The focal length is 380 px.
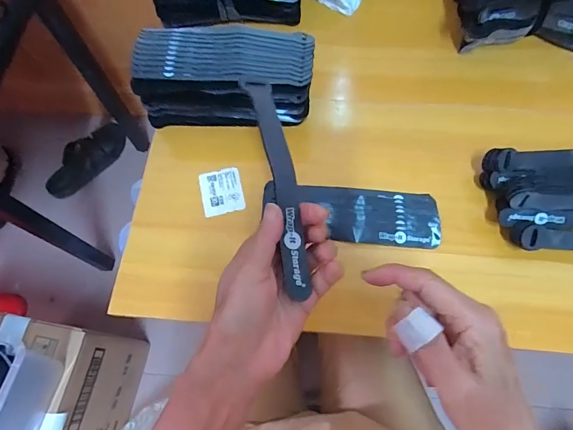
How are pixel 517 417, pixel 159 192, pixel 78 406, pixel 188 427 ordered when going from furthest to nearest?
pixel 78 406 > pixel 159 192 > pixel 188 427 > pixel 517 417

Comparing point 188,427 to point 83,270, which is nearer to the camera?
point 188,427

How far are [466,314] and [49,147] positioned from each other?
1.138 meters

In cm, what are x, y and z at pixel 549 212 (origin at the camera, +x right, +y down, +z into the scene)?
(27.9, -0.3, 40.1)

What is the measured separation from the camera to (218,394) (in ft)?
0.759

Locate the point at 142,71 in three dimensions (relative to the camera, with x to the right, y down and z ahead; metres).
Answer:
(-0.166, -0.166, 0.437)

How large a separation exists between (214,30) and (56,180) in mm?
806

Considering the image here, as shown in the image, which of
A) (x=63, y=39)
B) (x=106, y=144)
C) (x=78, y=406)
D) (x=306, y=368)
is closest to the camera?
(x=306, y=368)

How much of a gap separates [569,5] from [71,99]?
3.686ft

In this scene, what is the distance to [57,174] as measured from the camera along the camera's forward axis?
104.7cm

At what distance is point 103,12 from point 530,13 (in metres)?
0.798

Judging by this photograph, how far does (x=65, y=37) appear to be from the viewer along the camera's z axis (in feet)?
2.449

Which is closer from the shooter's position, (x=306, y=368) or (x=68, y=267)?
(x=306, y=368)

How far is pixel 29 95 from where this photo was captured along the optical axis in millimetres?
950

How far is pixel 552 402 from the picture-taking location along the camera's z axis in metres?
0.815

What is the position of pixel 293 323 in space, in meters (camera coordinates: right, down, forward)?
(0.005, 0.074, 0.258)

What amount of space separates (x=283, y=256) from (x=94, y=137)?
990 millimetres

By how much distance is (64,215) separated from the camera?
100.5 centimetres

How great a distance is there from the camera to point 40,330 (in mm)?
618

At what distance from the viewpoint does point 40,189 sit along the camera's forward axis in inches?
39.58

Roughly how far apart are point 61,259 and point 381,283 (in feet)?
3.134

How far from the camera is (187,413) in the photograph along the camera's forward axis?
0.781 ft

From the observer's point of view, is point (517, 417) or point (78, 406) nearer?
point (517, 417)
